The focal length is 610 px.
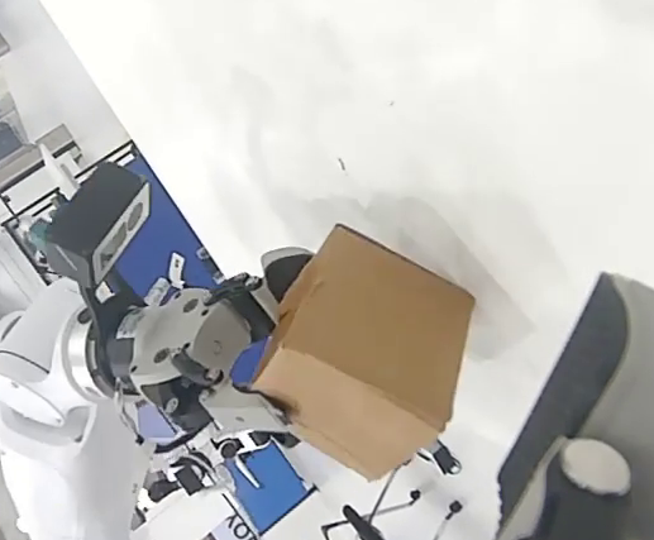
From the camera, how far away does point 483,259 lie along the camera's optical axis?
0.291 meters

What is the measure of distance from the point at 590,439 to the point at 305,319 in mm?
212

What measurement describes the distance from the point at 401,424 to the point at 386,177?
120mm

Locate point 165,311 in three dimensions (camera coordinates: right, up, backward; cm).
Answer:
(-9.7, -2.7, -38.0)

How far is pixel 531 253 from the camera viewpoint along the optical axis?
10.33 inches

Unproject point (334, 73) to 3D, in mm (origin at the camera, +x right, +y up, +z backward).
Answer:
(7, 93, -296)

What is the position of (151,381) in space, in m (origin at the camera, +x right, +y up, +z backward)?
(-0.097, -0.065, -0.344)

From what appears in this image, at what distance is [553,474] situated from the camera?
0.080 meters

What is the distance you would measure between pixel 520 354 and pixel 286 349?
0.119m

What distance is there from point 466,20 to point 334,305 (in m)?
0.138

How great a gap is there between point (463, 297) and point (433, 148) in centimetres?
8.3

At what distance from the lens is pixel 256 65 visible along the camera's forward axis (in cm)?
35.5

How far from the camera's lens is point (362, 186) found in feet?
1.125

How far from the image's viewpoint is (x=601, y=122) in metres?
0.197

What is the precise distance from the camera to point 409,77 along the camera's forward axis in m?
0.255

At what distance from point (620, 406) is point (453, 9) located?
166mm

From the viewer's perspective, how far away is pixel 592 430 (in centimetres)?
8.6

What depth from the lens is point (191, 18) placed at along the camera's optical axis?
38.5cm
